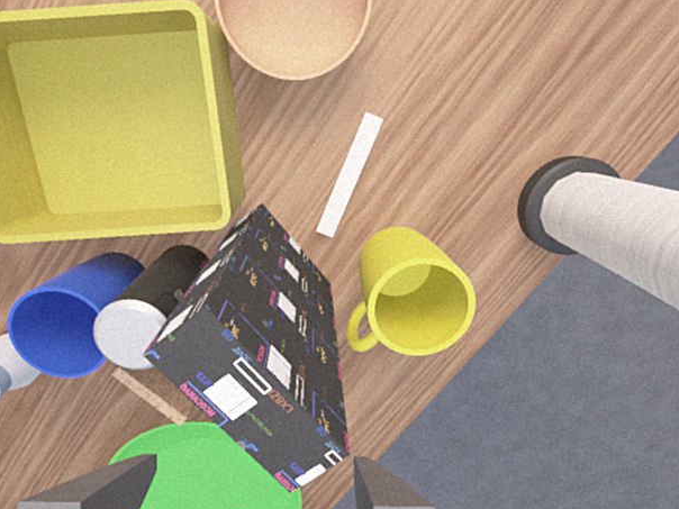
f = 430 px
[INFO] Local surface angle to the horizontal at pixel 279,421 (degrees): 0°
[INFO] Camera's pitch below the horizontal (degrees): 71°
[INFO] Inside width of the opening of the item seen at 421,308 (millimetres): 71 millimetres
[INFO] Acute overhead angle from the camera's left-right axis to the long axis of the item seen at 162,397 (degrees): 46°
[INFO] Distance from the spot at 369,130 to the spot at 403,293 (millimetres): 160 millimetres
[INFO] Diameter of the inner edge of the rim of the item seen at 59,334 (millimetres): 71 millimetres
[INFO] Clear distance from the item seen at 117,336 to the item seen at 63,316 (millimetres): 4 millimetres
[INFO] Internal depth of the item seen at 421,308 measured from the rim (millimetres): 95 millimetres
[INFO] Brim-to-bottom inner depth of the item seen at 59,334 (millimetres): 100 millimetres
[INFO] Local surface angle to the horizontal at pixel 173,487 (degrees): 0°
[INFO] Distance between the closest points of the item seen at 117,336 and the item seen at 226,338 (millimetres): 35 millimetres
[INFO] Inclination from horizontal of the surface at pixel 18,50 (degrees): 0°
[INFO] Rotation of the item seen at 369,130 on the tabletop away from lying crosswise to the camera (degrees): 67°
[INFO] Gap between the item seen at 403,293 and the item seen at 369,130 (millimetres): 32 millimetres
